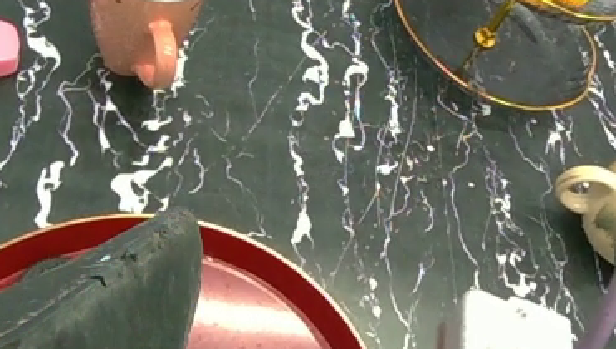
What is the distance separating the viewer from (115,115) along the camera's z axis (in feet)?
1.84

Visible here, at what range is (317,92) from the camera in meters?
0.63

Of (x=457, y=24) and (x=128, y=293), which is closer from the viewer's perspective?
(x=128, y=293)

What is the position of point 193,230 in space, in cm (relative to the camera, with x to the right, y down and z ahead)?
(-2.2, 1.1, 15.1)

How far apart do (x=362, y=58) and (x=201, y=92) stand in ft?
0.53

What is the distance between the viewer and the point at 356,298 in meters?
0.54

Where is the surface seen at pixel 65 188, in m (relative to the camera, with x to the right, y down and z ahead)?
(-0.161, 0.009, 0.518)

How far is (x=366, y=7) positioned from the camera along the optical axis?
2.350ft

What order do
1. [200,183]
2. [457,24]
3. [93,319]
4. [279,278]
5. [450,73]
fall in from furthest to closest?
[457,24]
[450,73]
[200,183]
[279,278]
[93,319]

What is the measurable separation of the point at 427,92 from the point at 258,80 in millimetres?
165

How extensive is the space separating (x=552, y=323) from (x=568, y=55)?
22.85 inches

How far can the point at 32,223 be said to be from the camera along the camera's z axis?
498 millimetres

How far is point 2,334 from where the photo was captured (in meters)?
0.09

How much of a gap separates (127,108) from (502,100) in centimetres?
32.3

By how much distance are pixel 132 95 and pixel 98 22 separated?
0.205ft

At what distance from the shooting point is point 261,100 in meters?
0.61

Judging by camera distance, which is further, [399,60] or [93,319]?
[399,60]

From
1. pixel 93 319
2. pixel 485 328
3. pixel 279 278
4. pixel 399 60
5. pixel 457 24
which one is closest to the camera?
pixel 93 319

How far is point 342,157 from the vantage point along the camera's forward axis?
23.82 inches

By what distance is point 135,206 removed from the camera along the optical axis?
526mm

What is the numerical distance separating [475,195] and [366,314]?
0.539 feet

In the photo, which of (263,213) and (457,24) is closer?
(263,213)

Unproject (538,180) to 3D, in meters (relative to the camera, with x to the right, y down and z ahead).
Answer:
(0.220, 0.006, 0.659)
